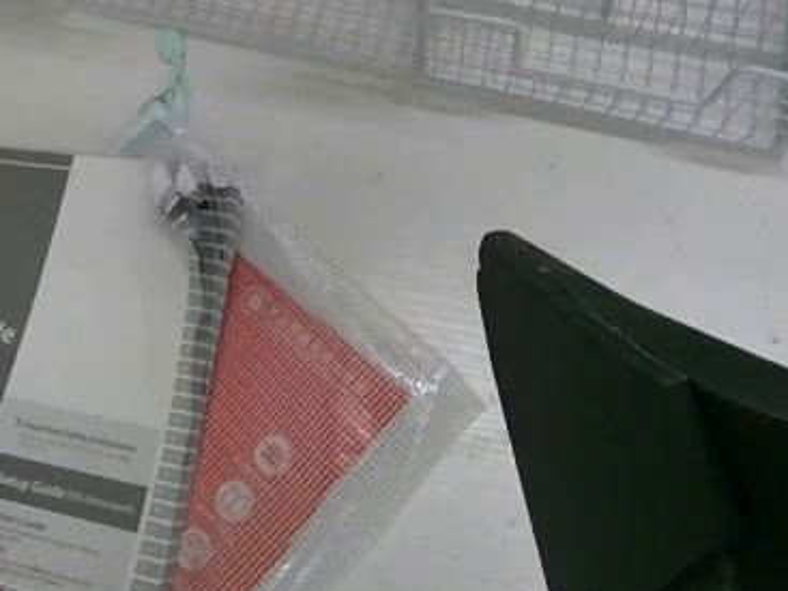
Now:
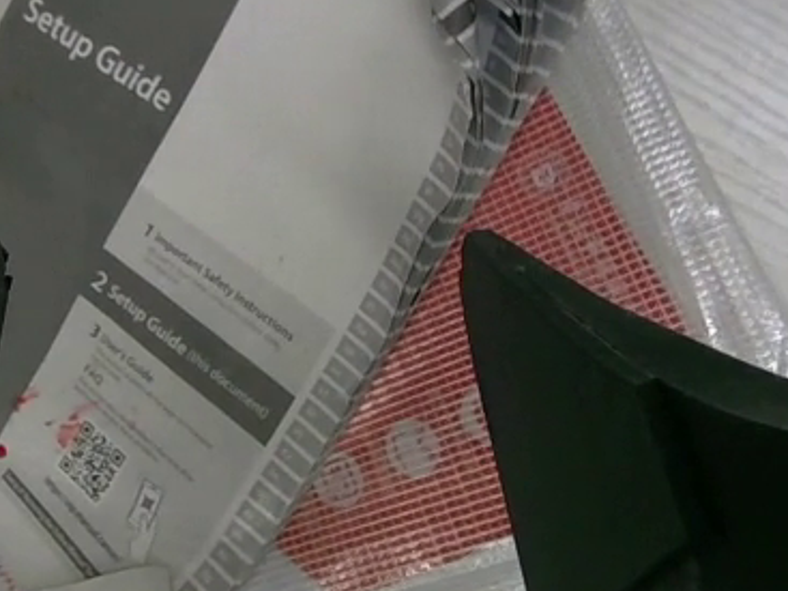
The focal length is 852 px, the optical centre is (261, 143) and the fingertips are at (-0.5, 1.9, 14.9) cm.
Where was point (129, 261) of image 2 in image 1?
[8, 449]
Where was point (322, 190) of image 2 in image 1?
[128, 349]
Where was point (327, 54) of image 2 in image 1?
[109, 268]
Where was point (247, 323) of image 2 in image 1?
[103, 454]
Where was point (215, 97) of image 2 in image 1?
[44, 320]
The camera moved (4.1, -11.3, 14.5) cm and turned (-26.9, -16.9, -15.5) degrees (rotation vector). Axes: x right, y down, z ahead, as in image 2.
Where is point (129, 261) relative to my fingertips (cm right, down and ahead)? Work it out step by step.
In image 1: (8, 449)
Lens distortion: small
Without the rotation = (8, 449) rotated by (26.9, 16.9, 15.5) degrees = (259, -5)
Parallax in y = -5 − 261 = -266 px
Pixels from centre = -5 − 143 = -148 px
Depth = (focal length × move down − pixels from centre × move ahead) / parallax = (852 × (-11.3) − (-148) × 14.5) / (-266) = (-9627.6 − (-2146)) / (-266) = -7481.6 / (-266) = 28.1 cm
Right of the camera = (x − centre x) × depth / focal length = (129 − 261) × 28.1 / 852 = -4.4 cm
Down from the camera = (y − centre y) × depth / focal length = (261 − 143) × 28.1 / 852 = 3.9 cm
From the fingertips = (right, down, depth) − fingertips = (-4.4, 3.9, 28.1) − (-0.5, 1.9, 14.9) = (-3.9, 2.0, 13.2) cm
Would closing now pinch that exact spot? no
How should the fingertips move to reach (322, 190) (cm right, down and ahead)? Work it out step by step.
In image 1: (128, 349)
Lens distortion: small
Without the rotation = (128, 349) rotated by (26.9, 16.9, 15.5) degrees = (388, -65)
Parallax in y = -65 − 190 = -255 px
Pixels from centre = -65 − 143 = -208 px
Depth = (focal length × move down − pixels from centre × move ahead) / parallax = (852 × (-11.3) − (-208) × 14.5) / (-255) = (-9627.6 − (-3016)) / (-255) = -6611.6 / (-255) = 25.9 cm
Right of the camera = (x − centre x) × depth / focal length = (322 − 261) × 25.9 / 852 = 1.9 cm
Down from the camera = (y − centre y) × depth / focal length = (190 − 143) × 25.9 / 852 = 1.4 cm
From the fingertips = (right, down, depth) − fingertips = (1.9, 1.4, 25.9) − (-0.5, 1.9, 14.9) = (2.4, -0.5, 11.0) cm
Would closing now pinch that exact spot? no
